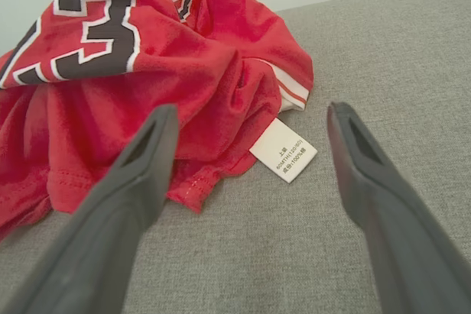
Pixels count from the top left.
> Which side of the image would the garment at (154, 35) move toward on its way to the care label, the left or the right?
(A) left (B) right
(B)
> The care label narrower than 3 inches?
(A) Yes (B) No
(A)
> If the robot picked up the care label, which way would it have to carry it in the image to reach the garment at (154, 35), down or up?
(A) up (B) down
(A)
